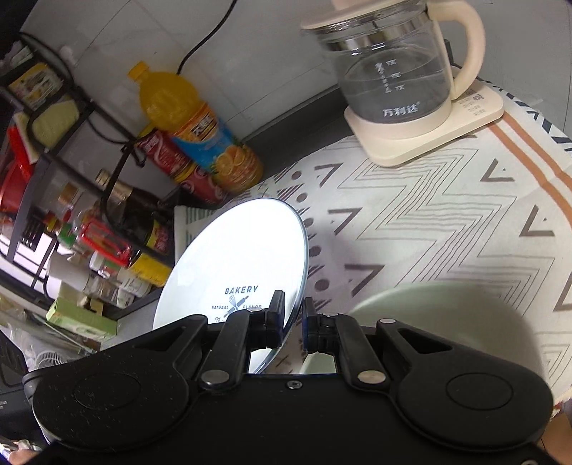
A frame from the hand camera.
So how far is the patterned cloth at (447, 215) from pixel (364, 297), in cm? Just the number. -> 12.3
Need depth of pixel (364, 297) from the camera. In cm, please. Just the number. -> 25.3
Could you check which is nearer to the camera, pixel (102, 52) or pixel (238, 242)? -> pixel (238, 242)
